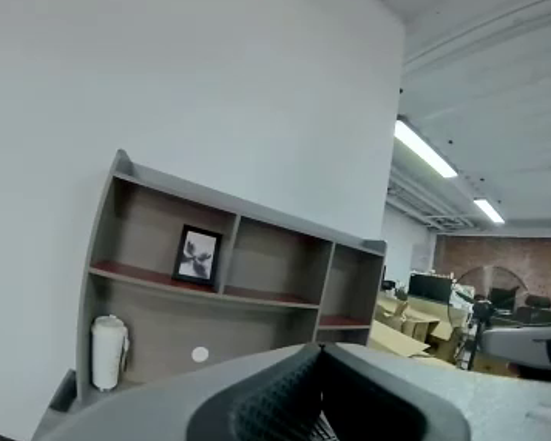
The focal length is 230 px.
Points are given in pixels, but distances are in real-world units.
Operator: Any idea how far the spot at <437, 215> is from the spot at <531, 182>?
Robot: 2.07 meters
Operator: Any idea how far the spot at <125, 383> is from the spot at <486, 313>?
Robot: 2.28 meters
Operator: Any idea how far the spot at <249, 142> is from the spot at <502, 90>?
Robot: 2.24 meters
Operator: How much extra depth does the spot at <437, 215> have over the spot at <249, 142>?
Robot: 3.36 meters
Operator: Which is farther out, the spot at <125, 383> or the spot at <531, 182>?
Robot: The spot at <531, 182>
